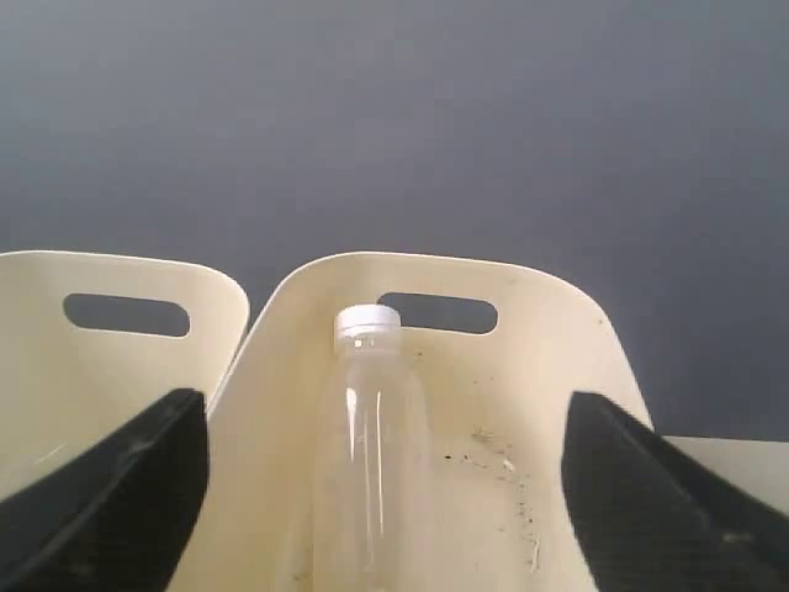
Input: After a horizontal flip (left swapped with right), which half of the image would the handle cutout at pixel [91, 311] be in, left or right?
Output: right
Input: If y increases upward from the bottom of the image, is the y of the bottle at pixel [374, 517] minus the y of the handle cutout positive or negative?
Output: negative
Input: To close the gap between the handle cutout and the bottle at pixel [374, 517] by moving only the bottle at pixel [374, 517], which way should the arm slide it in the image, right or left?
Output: left
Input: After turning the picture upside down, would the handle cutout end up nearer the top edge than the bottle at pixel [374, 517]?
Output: no
